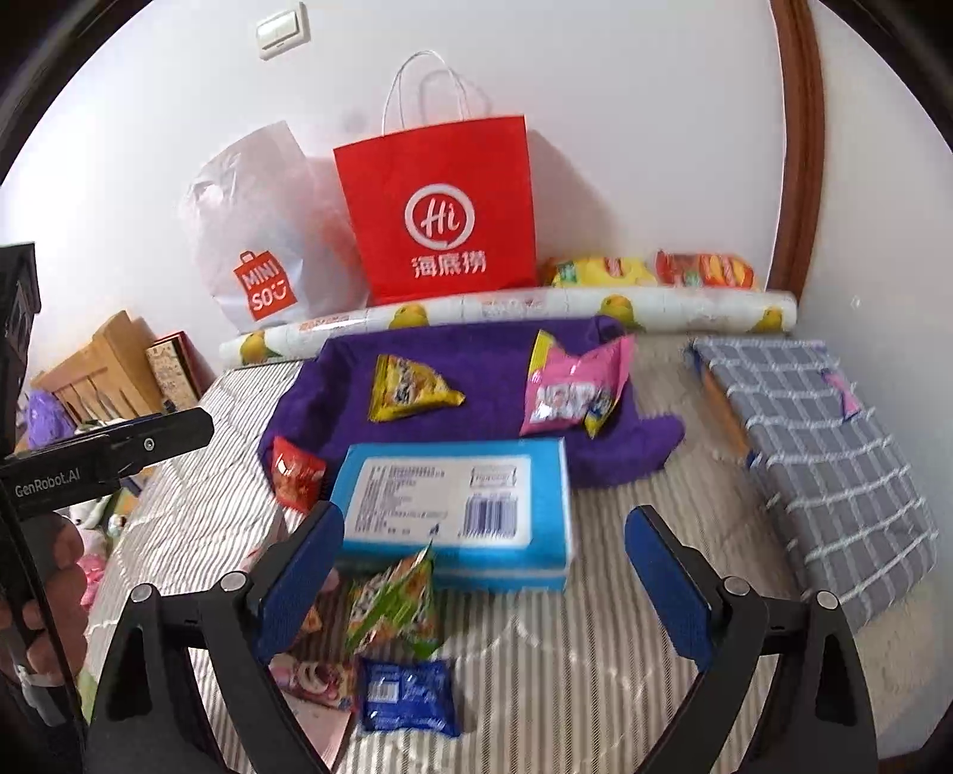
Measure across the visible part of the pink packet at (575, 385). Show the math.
Real span ≈ 8.4 cm
Edges: (527, 379), (621, 392)
Span in the image = √((621 − 527)² + (392 − 379)²) = 95 px
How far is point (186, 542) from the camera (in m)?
0.262
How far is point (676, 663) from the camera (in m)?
0.165
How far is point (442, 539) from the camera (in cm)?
19.8
